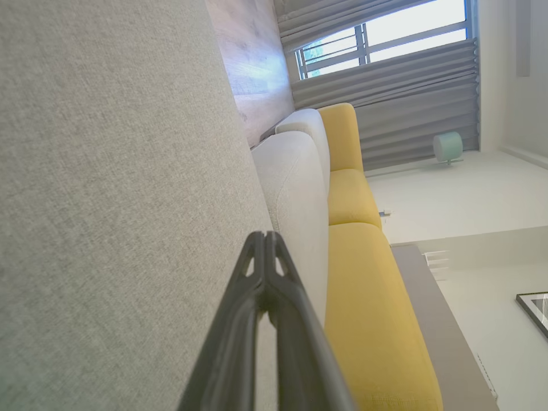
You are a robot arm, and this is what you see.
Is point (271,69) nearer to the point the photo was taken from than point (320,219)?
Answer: No
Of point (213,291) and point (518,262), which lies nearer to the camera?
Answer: Point (213,291)
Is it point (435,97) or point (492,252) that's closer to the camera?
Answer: Point (492,252)
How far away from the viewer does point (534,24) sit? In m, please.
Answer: About 2.54 meters
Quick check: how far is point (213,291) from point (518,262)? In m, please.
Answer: About 2.38 meters
